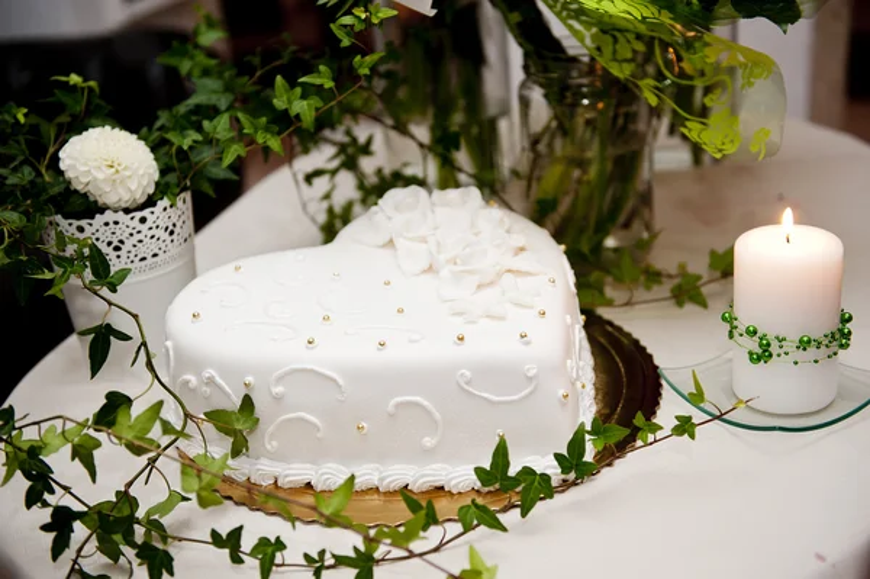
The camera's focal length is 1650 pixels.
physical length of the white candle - 4.9 inches
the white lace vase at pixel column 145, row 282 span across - 3.8 inches
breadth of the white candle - 2.7 inches
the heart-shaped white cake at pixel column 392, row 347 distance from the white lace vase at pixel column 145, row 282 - 8.8 inches
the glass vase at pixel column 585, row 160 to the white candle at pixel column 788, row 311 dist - 10.0 inches
